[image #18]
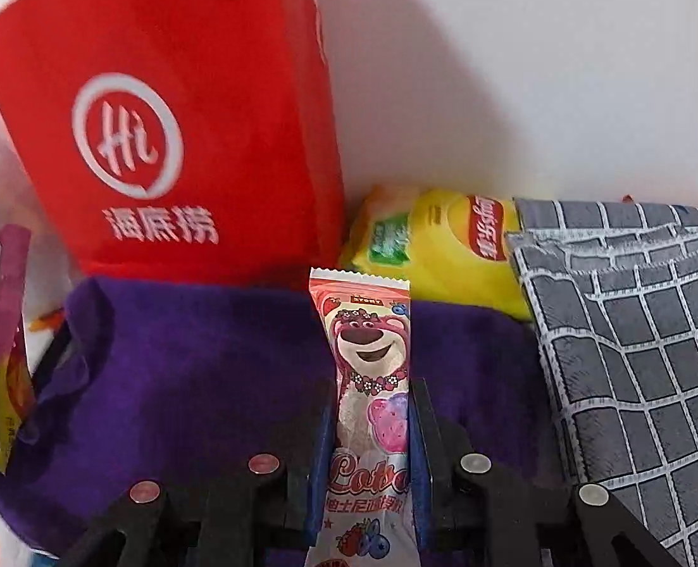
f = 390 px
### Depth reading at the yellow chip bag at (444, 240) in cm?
That's 27.0 cm.

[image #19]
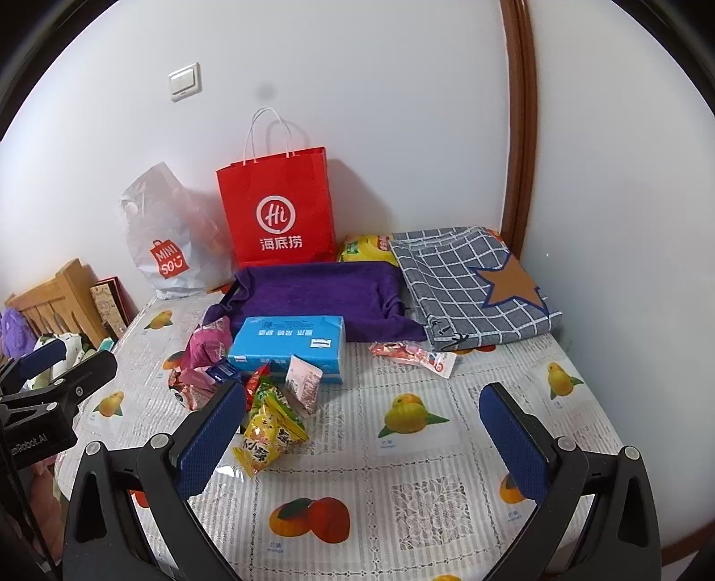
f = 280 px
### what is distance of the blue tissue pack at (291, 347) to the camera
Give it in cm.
The blue tissue pack at (291, 347) sits about 34.7 cm away.

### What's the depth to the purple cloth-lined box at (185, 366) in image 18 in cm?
25.8 cm.

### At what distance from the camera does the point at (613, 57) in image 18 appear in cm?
21.4 cm.

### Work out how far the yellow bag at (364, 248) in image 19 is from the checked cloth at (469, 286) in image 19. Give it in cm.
roughly 24.8 cm

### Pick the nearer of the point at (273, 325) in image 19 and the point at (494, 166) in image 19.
Looks like the point at (273, 325) in image 19.

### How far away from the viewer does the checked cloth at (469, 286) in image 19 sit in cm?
About 50.8 cm from the camera.

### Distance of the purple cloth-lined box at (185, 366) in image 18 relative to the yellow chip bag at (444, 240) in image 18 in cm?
It comes to 20.6 cm.

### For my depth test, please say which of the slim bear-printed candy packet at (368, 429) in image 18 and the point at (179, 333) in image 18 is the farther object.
The point at (179, 333) in image 18 is farther.

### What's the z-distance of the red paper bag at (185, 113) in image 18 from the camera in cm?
Roughly 17.6 cm from the viewpoint.

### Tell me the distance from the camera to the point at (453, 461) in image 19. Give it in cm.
Roughly 25.9 cm from the viewpoint.

